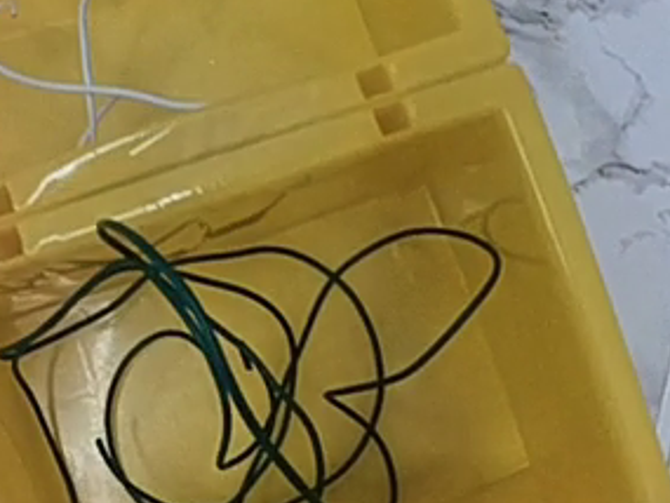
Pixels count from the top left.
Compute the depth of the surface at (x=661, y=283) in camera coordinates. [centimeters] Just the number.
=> 26.5
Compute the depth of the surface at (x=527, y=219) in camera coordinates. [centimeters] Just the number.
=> 18.8
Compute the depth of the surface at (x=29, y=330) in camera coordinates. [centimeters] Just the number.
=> 22.8
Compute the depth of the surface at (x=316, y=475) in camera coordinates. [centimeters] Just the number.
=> 23.9
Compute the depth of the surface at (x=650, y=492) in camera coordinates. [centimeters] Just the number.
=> 17.6
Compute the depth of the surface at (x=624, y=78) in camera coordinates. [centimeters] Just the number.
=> 27.1
